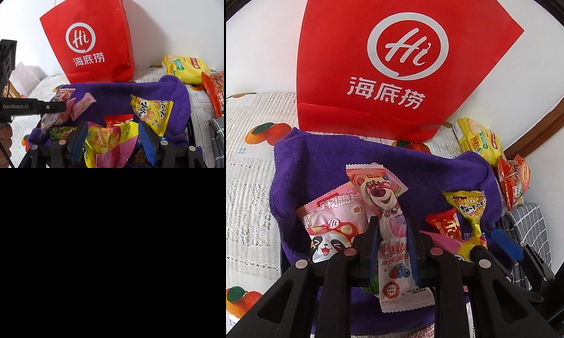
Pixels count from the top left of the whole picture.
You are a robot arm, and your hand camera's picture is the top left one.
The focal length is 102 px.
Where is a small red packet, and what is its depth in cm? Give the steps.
Location: (117, 121)
Opposite edges: (105, 122), (132, 119)
Size in pixels = sqrt((132 - 105)^2 + (122 - 119)^2) = 27 px
Actual size ≈ 5.1 cm
Depth = focal length * actual size / size in pixels = 102 * 5.1 / 27 = 19.3 cm
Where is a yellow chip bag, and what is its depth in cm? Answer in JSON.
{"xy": [185, 70], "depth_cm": 21.8}
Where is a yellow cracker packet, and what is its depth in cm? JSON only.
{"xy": [151, 111], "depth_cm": 15.5}
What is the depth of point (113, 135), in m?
0.116
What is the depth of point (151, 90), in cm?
21.9
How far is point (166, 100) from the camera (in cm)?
19.4
